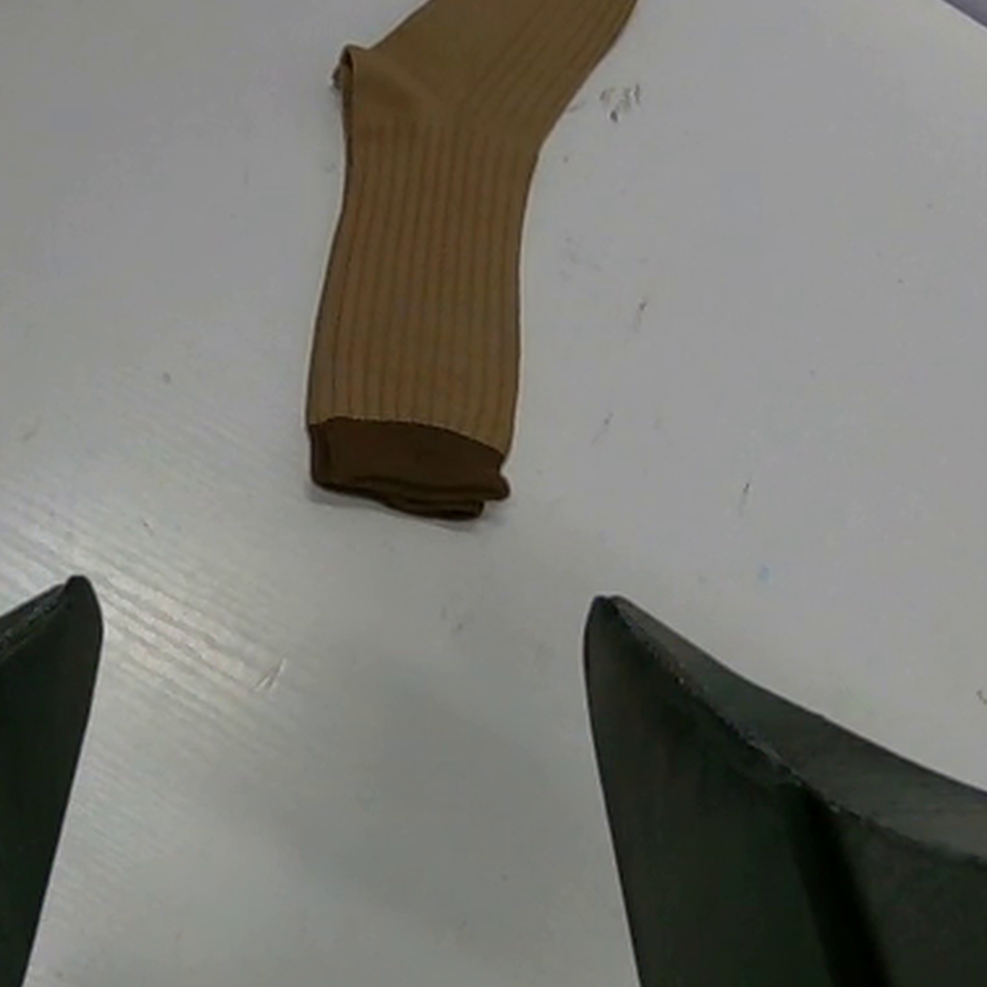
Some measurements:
**Question:** Need depth of the tan sock at [451, 106] from the camera. Measure in m.
**Answer:** Roughly 0.431 meters.

**Question:** Looking at the image, is the tan sock at [451, 106] situated on the gripper's left or right?
**Answer:** Right.

